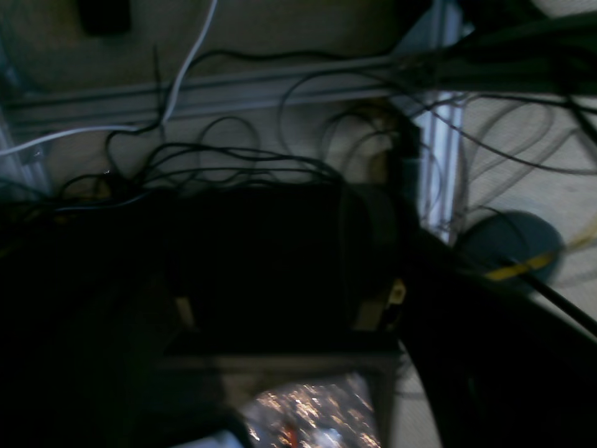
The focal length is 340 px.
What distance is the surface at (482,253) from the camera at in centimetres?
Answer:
69.4
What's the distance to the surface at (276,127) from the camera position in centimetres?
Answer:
65.7
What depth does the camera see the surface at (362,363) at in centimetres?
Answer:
24.7
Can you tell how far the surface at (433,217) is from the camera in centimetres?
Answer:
67.9
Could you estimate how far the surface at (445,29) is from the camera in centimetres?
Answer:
50.4
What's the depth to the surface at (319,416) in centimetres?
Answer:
26.5
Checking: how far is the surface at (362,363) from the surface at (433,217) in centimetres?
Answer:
49.8
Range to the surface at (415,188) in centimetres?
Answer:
64.8
